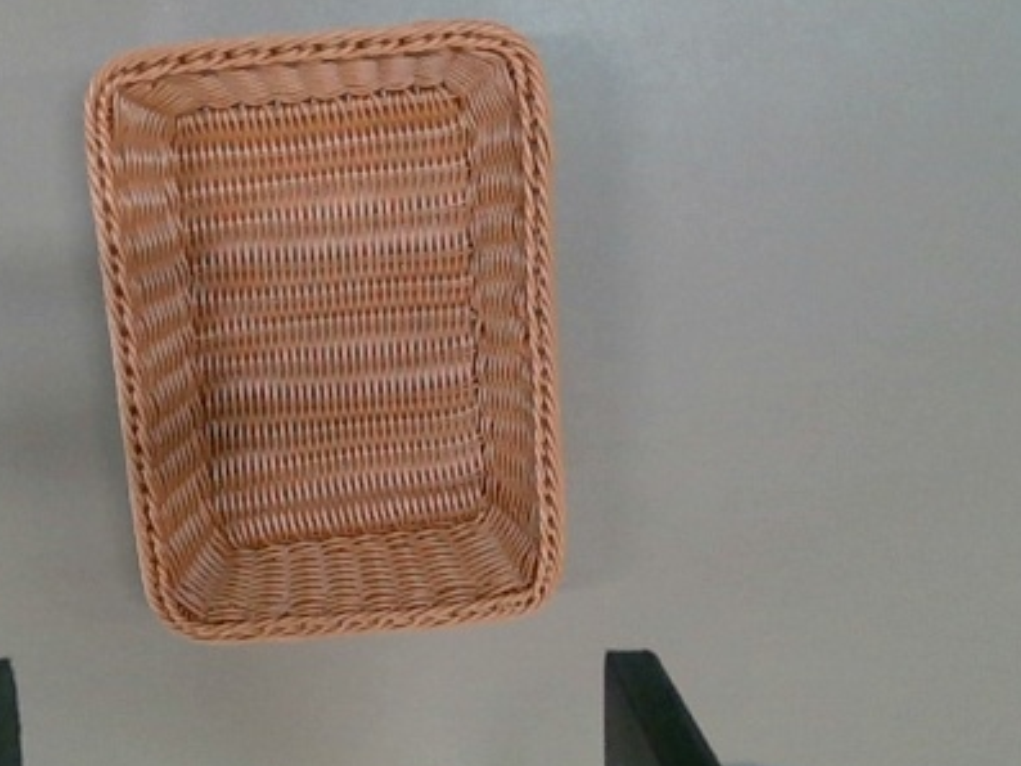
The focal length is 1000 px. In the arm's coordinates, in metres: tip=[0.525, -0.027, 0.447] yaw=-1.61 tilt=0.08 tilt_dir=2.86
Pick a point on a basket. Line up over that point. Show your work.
Basket: pixel (325, 204)
Spot straight below the gripper: (366, 270)
Gap right in the picture ≈ -0.024 m
Gap up in the picture ≈ 0.039 m
Picture right, in the arm's axes = (cos(yaw), sin(yaw)) = (cos(-1.61), sin(-1.61)) = (-0.039, -0.999)
Picture up, in the arm's axes = (-sin(yaw), cos(yaw)) = (0.999, -0.039)
Move = gap right · picture right + gap up · picture up = -0.024 · (-0.039, -0.999) + 0.039 · (0.999, -0.039) = (0.040, 0.022) m
Goal = tip + move = (0.525, -0.027) + (0.040, 0.022) = (0.565, -0.005) m
Distance to move = √(0.040² + 0.022²) = 0.046 m
Lined up to begin with (within 0.02 m)? 0.046 ≥ 0.02, so no
